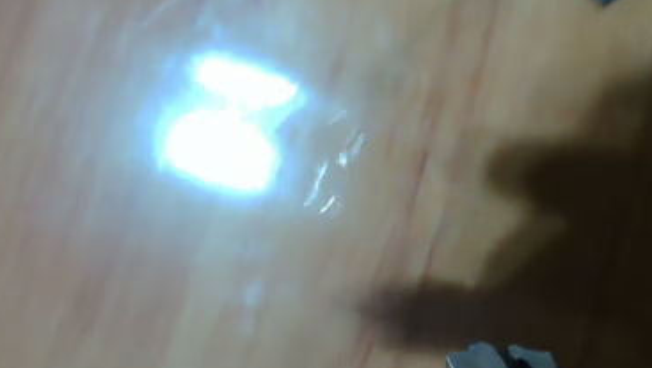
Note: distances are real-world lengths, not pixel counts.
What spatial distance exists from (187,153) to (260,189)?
1.44 inches

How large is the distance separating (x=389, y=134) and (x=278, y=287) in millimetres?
87

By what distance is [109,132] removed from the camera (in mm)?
369

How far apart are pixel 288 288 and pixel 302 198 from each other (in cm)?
4.3

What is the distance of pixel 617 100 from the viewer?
361 mm

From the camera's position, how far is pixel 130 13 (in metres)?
0.365

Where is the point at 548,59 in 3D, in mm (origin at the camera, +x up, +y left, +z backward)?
(56, -101, -361)

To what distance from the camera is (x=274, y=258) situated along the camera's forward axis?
0.371m

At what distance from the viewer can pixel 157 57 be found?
366 millimetres

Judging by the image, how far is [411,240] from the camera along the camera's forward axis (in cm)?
36.8

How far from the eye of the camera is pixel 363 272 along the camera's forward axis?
37.0cm

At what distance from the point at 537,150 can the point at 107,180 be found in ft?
0.644

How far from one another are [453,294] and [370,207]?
56mm

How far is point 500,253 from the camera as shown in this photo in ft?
1.205

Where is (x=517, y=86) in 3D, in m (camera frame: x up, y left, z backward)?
(0.044, -0.087, -0.362)

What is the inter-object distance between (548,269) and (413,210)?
6.8 centimetres

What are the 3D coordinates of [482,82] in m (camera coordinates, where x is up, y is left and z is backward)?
(0.046, -0.071, -0.363)

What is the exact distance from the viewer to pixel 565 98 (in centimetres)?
36.2
